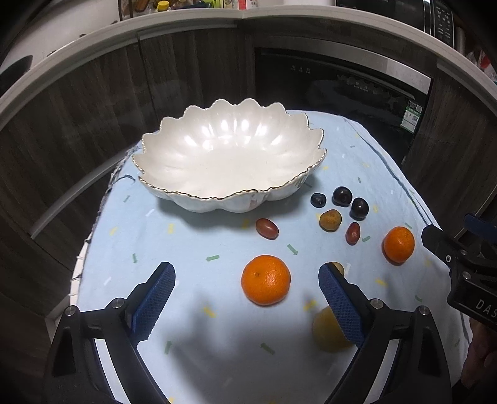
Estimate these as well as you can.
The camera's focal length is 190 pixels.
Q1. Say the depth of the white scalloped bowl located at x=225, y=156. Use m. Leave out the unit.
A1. 0.320

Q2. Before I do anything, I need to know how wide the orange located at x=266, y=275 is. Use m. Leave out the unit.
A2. 0.045

